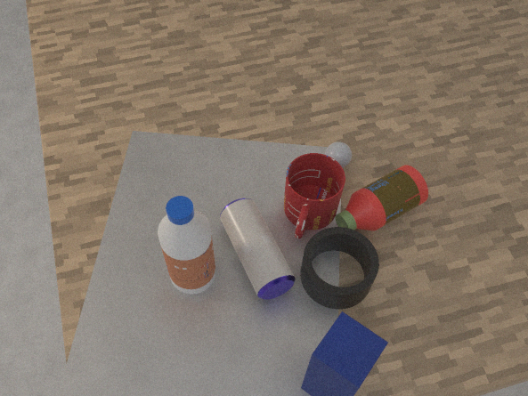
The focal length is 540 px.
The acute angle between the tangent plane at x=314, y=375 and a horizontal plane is 90 degrees.
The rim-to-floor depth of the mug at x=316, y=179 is 7.3 cm.
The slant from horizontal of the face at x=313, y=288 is 89 degrees.
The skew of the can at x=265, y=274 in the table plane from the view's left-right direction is 65 degrees.
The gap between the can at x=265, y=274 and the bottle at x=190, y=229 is 3.0 cm.
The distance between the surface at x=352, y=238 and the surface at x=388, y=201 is 7.2 cm.
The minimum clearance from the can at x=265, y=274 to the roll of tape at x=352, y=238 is 1.2 cm.
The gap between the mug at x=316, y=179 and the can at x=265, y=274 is 2.7 cm.
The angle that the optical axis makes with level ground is 57 degrees.
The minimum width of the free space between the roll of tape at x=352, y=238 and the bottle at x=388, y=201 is 0.5 cm.
